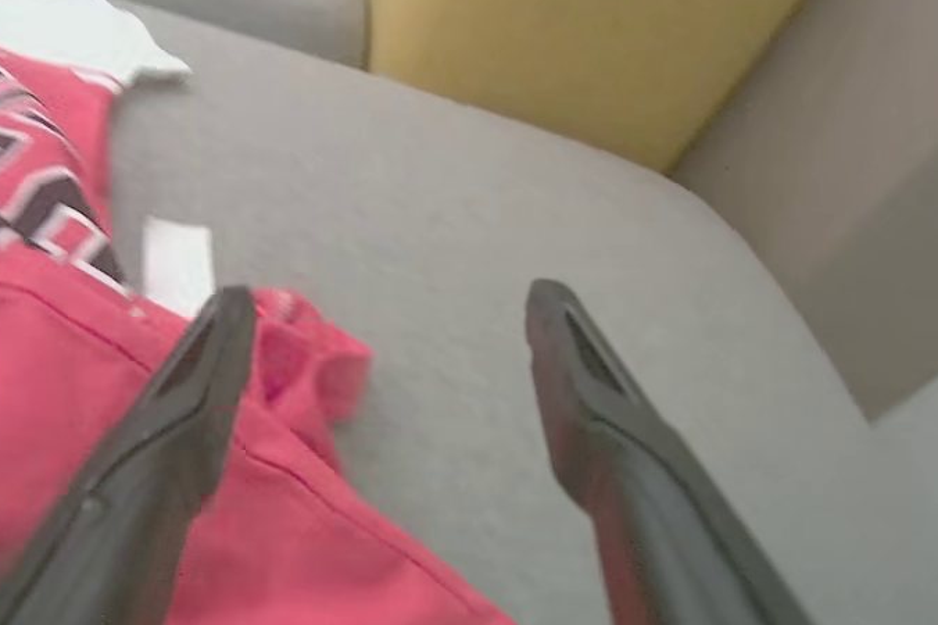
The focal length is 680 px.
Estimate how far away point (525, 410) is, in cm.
28.7
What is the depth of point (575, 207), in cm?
43.8
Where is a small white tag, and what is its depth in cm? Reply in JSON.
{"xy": [178, 245], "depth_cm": 27.6}
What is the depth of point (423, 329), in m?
0.298
